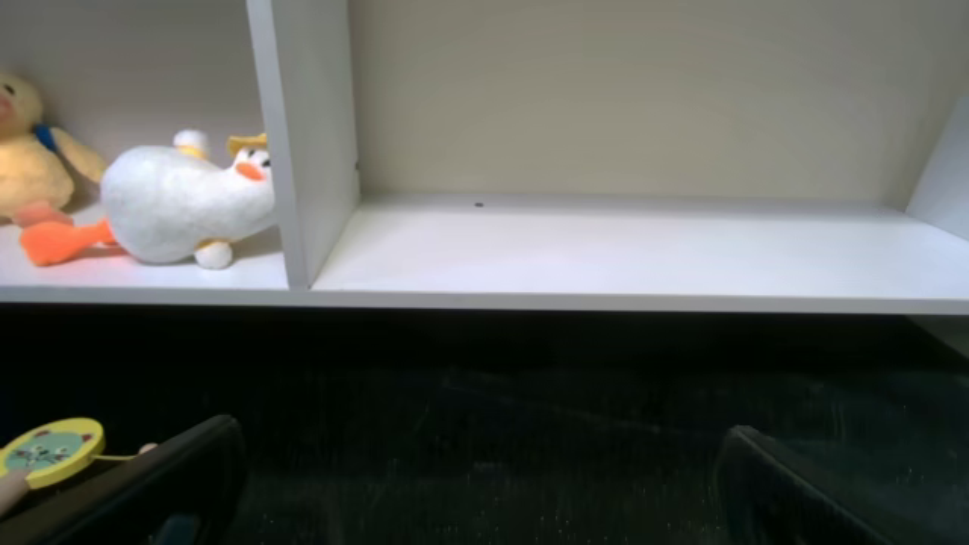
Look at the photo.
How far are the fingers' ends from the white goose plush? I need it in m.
0.305 m.
